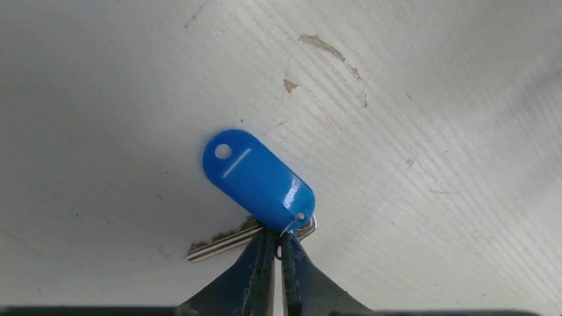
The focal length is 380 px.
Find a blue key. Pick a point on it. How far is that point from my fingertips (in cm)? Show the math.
Where the fingertips would meet: at (277, 241), depth ≈ 14.9 cm
Blue key: at (258, 181), depth ≈ 13.6 cm
Forward = object depth - fingertip depth = 13.6 - 14.9 = -1.3 cm
Right of the fingertips ≈ -0.7 cm
Down from the fingertips ≈ -2.3 cm
Distance = √(forward² + right² + down²) = √((-1.3)² + (-0.7)² + (-2.3)²) = 2.7 cm
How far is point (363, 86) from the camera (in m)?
0.133
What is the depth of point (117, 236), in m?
0.138
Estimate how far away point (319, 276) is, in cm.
9.8
